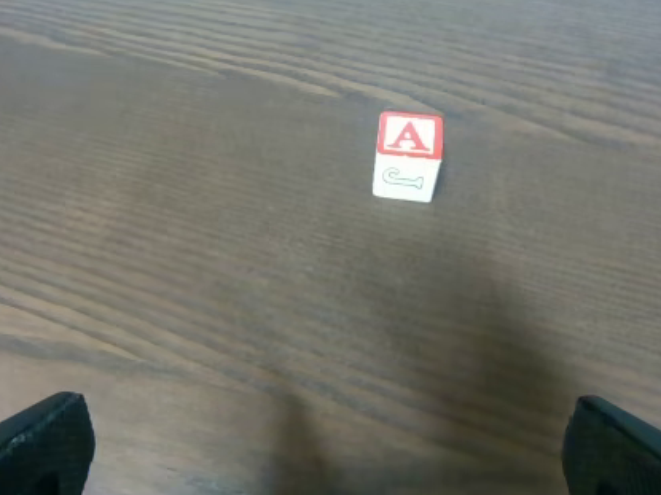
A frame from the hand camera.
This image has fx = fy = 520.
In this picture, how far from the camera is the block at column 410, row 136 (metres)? That's 0.242 m.
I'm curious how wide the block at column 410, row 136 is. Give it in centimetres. About 3.0 cm across.
